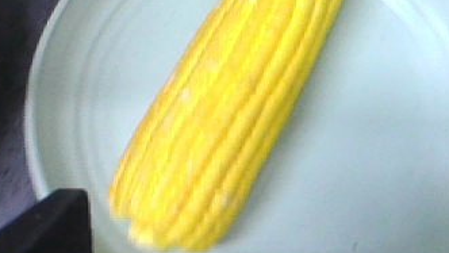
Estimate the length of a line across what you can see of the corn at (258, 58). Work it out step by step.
Actual span ~ 4.7 cm
Opposite edges: (198, 28), (303, 82)
Apparent span = sqrt((303 - 198)**2 + (82 - 28)**2) = 118 px
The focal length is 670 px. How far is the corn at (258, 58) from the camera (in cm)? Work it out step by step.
Depth = focal length * actual span / apparent span = 670 * 4.7 / 118 = 26.7 cm
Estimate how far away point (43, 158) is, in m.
0.268
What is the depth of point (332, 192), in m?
0.289
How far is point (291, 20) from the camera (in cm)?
26.4
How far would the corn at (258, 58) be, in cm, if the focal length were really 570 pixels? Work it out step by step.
Depth = focal length * actual span / apparent span = 570 * 4.7 / 118 = 22.7 cm
